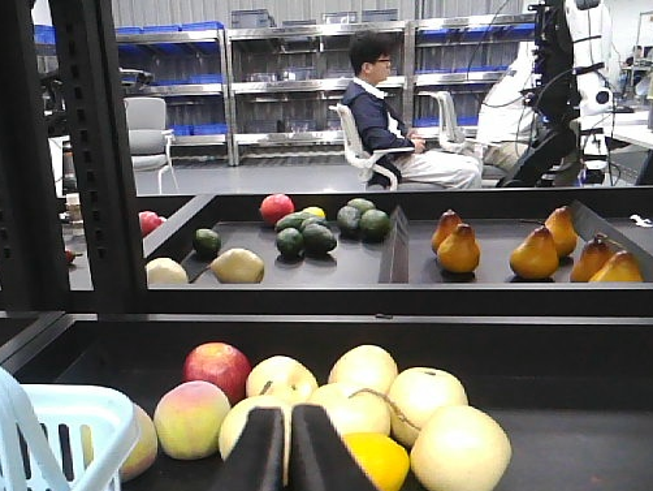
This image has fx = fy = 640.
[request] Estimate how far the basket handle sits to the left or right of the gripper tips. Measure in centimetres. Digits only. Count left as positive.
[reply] 12.3
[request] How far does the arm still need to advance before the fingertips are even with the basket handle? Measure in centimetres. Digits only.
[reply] 15.5
